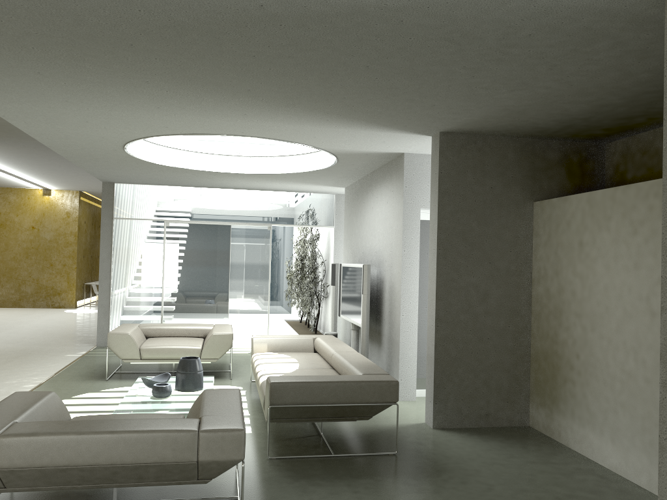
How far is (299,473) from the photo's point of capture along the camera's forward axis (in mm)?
4030

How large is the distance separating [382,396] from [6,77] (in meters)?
3.56

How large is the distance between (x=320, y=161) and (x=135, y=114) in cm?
300

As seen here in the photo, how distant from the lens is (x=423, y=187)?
6343mm

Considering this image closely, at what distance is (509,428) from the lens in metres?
5.29

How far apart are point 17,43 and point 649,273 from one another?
4.25 meters

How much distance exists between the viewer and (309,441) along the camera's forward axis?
187 inches

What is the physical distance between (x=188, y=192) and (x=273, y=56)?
663cm

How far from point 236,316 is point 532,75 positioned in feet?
23.5

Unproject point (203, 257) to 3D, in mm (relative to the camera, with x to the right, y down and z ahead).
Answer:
(-2190, 126, 9733)

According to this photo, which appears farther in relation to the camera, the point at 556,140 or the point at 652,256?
the point at 556,140

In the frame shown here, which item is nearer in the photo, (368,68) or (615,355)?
(368,68)

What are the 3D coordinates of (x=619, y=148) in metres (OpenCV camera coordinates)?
(2.68, -0.95, 5.40)

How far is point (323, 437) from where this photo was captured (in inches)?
191

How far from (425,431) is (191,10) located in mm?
3919

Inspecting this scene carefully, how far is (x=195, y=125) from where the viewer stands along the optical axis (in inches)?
208

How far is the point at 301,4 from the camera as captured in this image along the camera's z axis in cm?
274

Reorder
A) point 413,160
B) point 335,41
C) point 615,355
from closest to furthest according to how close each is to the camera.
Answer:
point 335,41, point 615,355, point 413,160

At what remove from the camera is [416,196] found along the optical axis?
6326mm

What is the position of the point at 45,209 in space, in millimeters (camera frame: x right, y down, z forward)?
(-7951, -1126, 15970)

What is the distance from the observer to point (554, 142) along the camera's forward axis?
5.50 meters

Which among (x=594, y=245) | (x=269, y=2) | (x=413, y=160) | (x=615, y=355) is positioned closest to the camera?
(x=269, y=2)

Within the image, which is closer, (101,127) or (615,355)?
(615,355)
